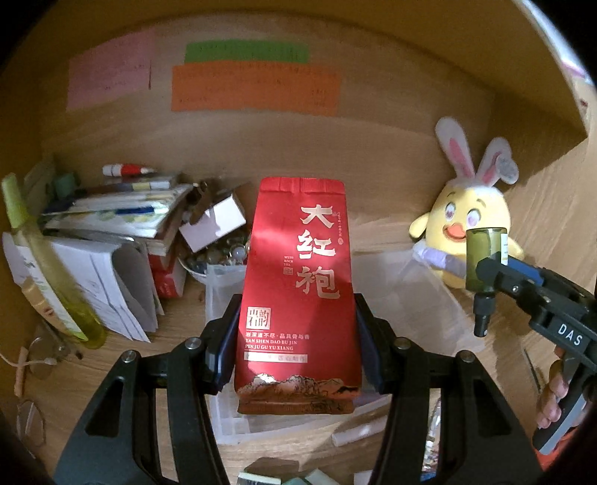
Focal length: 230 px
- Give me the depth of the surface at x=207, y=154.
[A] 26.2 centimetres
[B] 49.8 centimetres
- A
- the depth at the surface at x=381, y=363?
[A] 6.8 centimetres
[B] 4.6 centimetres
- A
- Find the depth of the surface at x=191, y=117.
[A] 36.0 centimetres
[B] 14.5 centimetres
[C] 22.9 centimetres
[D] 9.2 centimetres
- C
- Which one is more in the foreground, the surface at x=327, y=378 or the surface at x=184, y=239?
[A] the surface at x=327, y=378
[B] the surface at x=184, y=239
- A
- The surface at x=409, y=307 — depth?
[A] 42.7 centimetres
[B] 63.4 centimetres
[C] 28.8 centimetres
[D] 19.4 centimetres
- C
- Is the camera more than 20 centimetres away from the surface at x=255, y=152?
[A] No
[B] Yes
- B
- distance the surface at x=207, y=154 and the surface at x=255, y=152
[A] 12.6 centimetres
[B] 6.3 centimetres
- B
